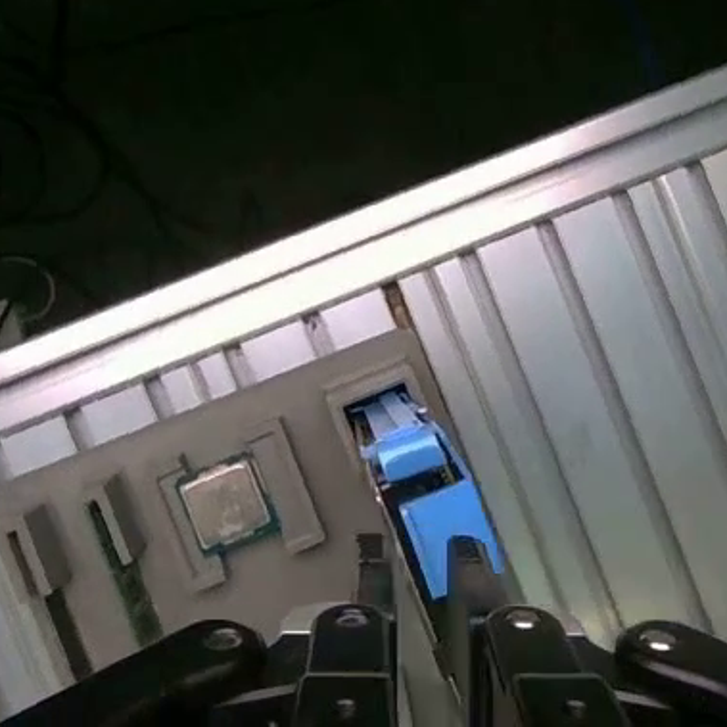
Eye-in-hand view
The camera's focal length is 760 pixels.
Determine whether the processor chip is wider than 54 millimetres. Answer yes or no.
No.

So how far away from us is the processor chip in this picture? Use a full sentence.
Measured from the camera, the processor chip is 332 millimetres away.

